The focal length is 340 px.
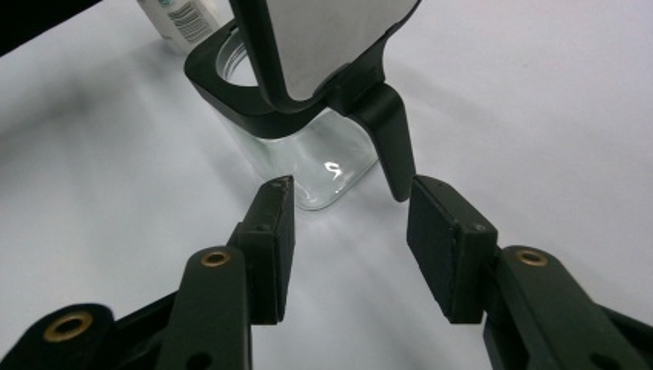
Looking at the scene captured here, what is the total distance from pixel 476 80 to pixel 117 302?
0.253 meters

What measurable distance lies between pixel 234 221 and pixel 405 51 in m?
0.171

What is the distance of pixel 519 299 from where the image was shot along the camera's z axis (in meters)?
0.058

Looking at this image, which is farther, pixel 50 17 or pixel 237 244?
pixel 50 17

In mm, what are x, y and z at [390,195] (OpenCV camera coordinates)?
(35, 6, 184)

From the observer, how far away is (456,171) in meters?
0.182

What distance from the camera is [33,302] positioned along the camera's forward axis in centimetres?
20.1

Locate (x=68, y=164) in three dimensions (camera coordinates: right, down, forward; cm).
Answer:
(-20.6, -1.6, 26.6)

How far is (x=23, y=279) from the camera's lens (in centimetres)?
21.3

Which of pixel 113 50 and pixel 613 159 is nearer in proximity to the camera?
pixel 613 159

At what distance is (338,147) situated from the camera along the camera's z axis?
8.30 inches

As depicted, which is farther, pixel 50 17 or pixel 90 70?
pixel 50 17

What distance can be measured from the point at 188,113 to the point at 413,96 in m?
0.172

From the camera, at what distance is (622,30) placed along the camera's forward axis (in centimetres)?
20.9

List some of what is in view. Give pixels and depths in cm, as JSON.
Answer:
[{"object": "small white labelled container", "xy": [180, 19], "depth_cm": 28.2}, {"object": "jar", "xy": [308, 154], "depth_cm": 21.3}]

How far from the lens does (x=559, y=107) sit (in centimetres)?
18.9

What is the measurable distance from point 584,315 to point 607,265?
0.390ft

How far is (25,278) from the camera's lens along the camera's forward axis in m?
0.213
